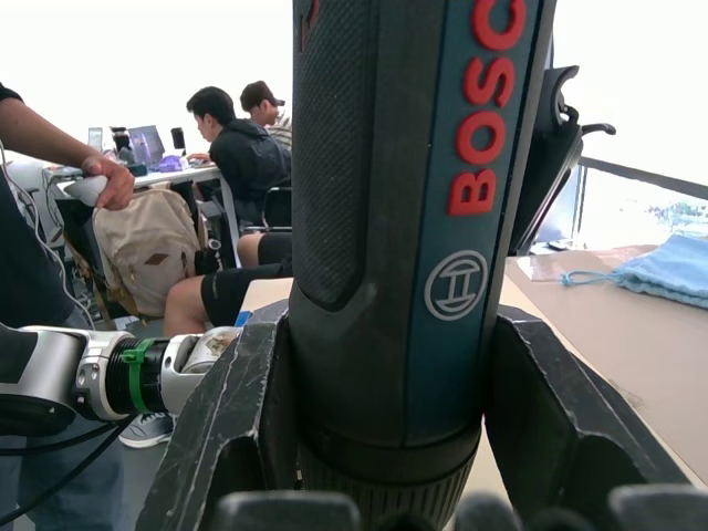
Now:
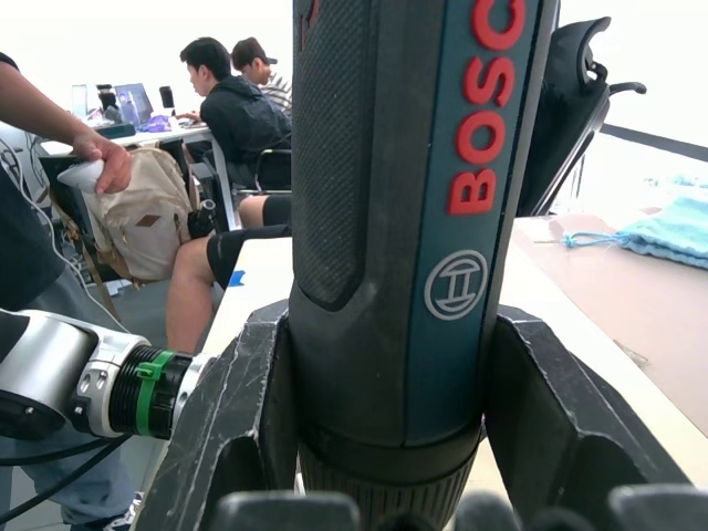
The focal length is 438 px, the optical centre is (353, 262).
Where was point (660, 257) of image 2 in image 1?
[656, 295]
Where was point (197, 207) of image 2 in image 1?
[205, 245]
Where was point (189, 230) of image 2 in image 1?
[196, 269]
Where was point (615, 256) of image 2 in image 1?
[612, 295]
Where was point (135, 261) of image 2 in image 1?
[143, 299]
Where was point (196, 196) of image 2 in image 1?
[204, 234]
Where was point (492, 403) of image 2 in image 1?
on the gripper
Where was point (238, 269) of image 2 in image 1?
[244, 310]
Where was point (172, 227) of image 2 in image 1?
[179, 265]
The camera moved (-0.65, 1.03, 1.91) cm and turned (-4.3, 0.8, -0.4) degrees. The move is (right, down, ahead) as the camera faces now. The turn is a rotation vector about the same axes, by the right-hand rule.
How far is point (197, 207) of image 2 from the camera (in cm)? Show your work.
In image 1: (205, 245)
Lens distortion: small
Without the rotation = (205, 245) rotated by (4.3, -0.8, 0.4) degrees = (197, 211)
Disparity in y = 211 - 207 = 4 px, too small to triangulate
Estimated depth ≈ 136.9 cm
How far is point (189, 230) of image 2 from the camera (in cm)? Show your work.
In image 1: (196, 269)
Lens distortion: small
Without the rotation = (196, 269) rotated by (4.3, -0.8, 0.4) degrees = (189, 235)
Disparity in y = 235 - 230 = 5 px, too small to triangulate
Estimated depth ≈ 132.5 cm
